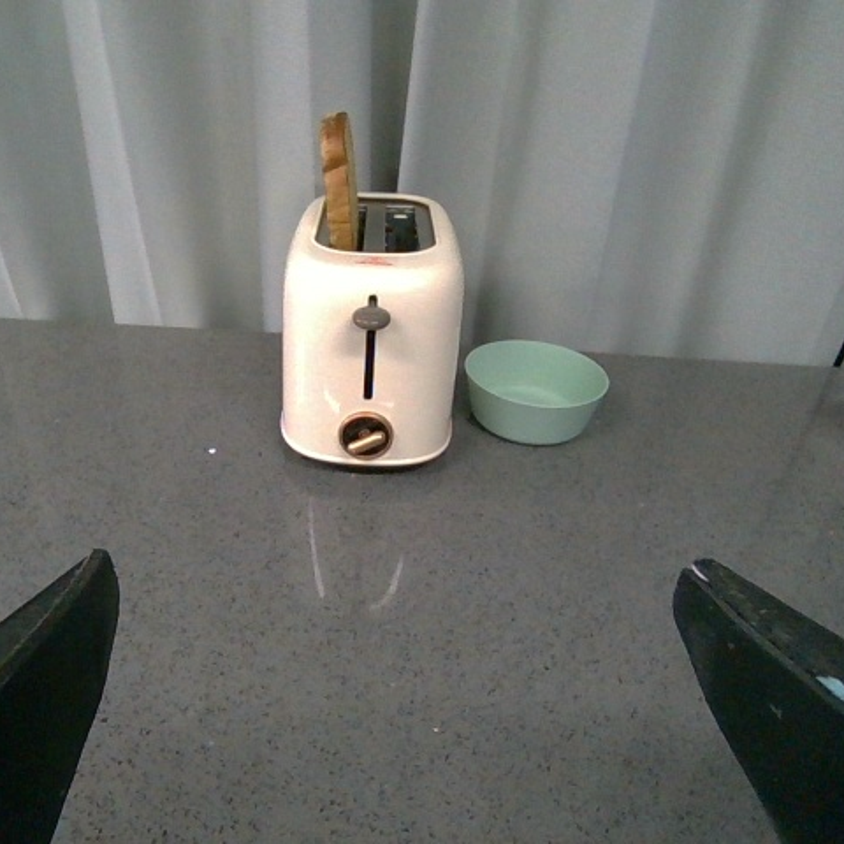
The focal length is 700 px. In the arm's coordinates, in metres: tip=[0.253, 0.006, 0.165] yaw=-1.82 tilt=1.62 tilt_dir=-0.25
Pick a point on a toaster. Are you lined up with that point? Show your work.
Toaster: pixel (373, 312)
Spot straight below the gripper: below the picture
Offset right in the picture ≈ 0.022 m
Offset up in the picture ≈ 0.354 m
Picture right, in the arm's axes = (cos(yaw), sin(yaw)) = (cos(-1.82), sin(-1.82)) = (-0.247, -0.969)
Picture up, in the arm's axes = (-sin(yaw), cos(yaw)) = (0.969, -0.247)
Move = offset right · picture right + offset up · picture up = 0.022 · (-0.247, -0.969) + 0.354 · (0.969, -0.247) = (0.338, -0.109) m
Target = tip + move = (0.253, 0.006) + (0.338, -0.109) = (0.591, -0.103) m
Distance to move = √(0.338² + (-0.109)²) = 0.355 m
Lined up (within 0.02 m)? 0.355 ≥ 0.02, so no
